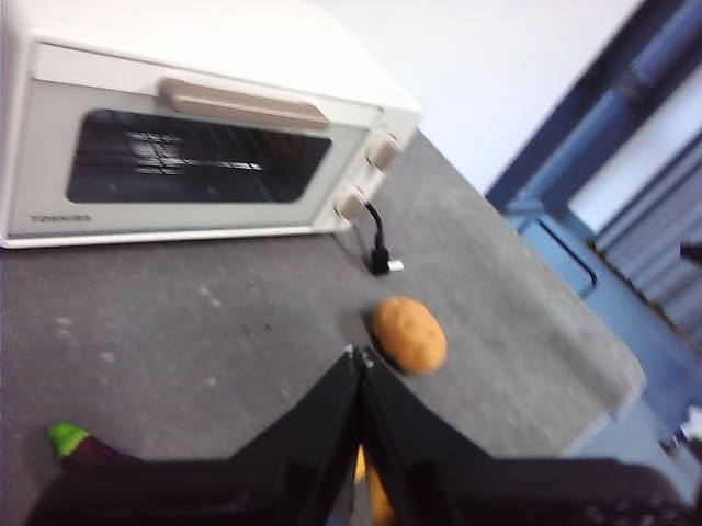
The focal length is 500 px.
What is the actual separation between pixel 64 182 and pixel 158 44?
12.2cm

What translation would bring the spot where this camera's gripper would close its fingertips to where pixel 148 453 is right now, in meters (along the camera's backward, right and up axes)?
(-0.230, -0.150, -0.104)

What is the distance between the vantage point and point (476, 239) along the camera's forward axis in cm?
84.7

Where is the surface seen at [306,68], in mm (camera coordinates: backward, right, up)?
(-434, -46, 170)

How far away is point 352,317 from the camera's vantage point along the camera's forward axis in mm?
556

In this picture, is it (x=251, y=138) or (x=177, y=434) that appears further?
(x=251, y=138)

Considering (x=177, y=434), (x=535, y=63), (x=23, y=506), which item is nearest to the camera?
(x=23, y=506)

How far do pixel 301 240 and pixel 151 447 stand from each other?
307 mm

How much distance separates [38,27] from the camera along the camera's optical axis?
0.924ft

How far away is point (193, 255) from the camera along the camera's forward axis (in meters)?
0.504

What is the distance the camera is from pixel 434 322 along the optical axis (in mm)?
538

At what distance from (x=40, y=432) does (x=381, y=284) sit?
0.390 meters

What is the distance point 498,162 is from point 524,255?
34.99 inches

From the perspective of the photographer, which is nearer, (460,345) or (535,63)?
(460,345)

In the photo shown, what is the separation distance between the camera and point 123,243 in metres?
0.471

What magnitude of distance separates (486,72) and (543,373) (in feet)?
2.924

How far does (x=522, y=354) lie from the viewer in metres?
0.670

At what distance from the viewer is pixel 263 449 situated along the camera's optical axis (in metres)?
0.081

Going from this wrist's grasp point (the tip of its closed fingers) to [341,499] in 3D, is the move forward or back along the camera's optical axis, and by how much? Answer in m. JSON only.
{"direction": "back", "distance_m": 0.024}

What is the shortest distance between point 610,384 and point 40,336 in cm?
71.1

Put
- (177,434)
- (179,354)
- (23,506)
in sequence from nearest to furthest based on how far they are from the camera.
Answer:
(23,506) < (177,434) < (179,354)

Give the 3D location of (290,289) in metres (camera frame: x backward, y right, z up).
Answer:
(-0.538, -0.075, -0.028)

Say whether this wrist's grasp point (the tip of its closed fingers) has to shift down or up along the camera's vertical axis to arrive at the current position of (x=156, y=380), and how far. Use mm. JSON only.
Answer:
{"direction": "down", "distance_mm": 63}

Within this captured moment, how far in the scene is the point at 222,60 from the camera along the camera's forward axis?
1.201 ft

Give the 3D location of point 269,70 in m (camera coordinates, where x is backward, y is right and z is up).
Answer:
(-0.393, -0.071, 0.152)

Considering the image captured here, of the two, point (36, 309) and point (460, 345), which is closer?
point (36, 309)

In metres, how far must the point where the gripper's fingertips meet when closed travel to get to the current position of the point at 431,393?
0.432
